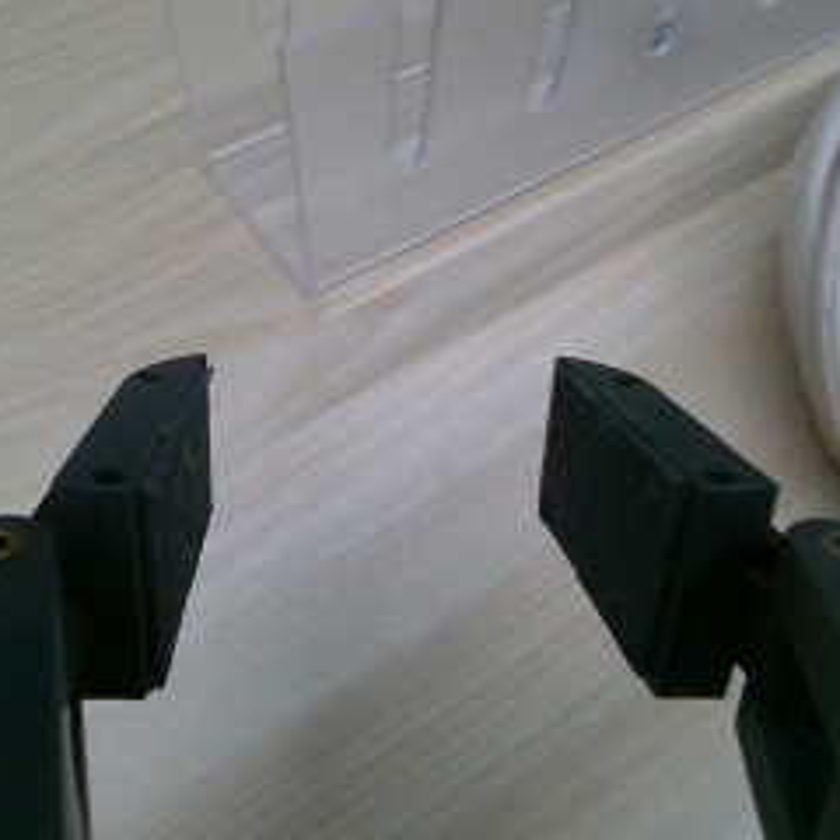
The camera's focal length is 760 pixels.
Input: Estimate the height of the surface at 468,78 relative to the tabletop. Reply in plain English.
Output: Its height is 4.5 cm.
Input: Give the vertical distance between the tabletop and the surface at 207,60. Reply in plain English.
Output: Its height is 3.0 cm.
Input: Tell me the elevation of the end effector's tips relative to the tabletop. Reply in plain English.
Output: I'd estimate 4.8 cm.
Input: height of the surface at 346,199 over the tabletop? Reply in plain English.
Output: Its height is 2.6 cm.
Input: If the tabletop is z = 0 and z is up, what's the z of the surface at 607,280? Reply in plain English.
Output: It's 0.0 cm up.
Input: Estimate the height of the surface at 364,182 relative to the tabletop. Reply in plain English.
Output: It's 2.9 cm up.
